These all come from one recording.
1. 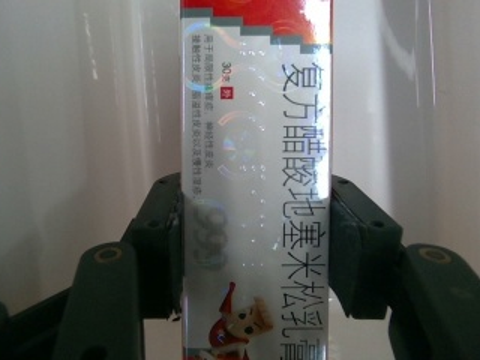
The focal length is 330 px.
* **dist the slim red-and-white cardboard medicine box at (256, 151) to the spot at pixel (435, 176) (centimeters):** 13.8
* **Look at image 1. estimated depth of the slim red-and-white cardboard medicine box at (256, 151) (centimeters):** 8.4
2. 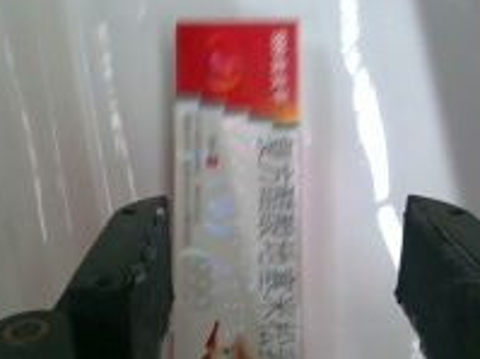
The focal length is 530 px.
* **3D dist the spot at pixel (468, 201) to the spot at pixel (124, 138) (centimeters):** 12.8
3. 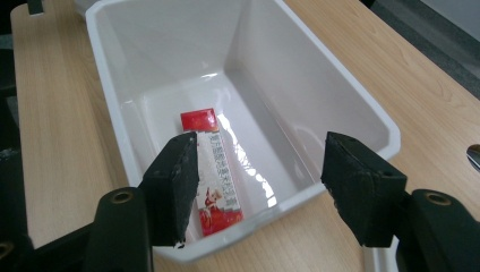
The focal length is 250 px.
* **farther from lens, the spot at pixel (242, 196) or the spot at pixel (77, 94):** spot at pixel (77, 94)
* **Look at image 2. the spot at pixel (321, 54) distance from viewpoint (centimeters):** 19.7
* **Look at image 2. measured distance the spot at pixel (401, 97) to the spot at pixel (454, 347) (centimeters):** 13.0
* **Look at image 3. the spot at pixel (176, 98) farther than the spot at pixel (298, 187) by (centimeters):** 5.2
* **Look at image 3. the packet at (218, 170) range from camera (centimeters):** 25.8
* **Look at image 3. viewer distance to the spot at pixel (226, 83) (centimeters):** 35.1
